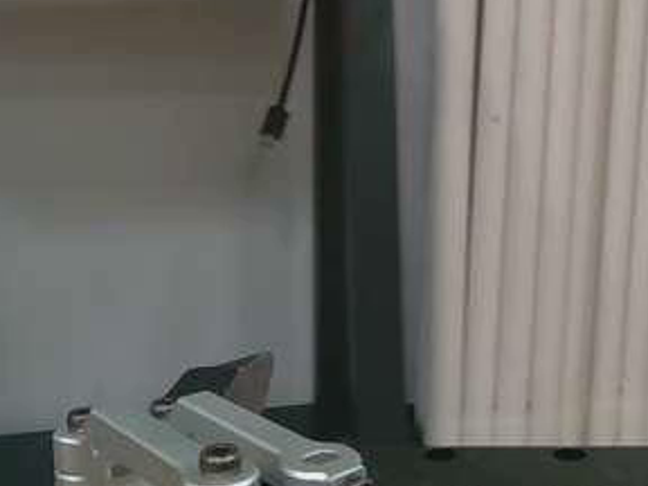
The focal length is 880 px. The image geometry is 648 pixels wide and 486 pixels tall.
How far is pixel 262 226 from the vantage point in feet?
3.130

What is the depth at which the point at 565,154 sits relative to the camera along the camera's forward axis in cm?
81.3

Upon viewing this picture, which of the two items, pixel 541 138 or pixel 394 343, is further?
pixel 541 138

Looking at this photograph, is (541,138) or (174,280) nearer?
(541,138)

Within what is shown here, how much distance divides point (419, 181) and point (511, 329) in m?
0.180

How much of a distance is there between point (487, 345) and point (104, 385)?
1.341 feet

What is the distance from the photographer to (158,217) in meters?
0.937

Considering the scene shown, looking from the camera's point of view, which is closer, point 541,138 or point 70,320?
point 541,138

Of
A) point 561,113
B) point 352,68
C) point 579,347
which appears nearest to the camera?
point 352,68

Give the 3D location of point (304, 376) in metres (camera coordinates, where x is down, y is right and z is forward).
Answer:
(0.147, -0.018, 1.005)

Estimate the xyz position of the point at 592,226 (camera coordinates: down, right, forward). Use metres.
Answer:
(-0.016, 0.264, 0.844)

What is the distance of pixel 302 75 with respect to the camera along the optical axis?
90.8 cm

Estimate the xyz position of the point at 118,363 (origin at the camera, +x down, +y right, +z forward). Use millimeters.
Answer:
(125, -213, 977)

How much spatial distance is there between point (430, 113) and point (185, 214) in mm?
283

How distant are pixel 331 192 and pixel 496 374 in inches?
9.51

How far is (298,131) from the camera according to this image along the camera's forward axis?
92.6cm

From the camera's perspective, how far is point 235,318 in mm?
979

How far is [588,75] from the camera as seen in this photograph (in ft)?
2.614

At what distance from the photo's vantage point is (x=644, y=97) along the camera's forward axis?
0.807 m

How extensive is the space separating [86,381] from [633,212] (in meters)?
0.591

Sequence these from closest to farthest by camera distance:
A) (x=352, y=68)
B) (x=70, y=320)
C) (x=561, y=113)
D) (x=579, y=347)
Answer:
1. (x=352, y=68)
2. (x=561, y=113)
3. (x=579, y=347)
4. (x=70, y=320)

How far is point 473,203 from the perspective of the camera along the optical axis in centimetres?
82.2
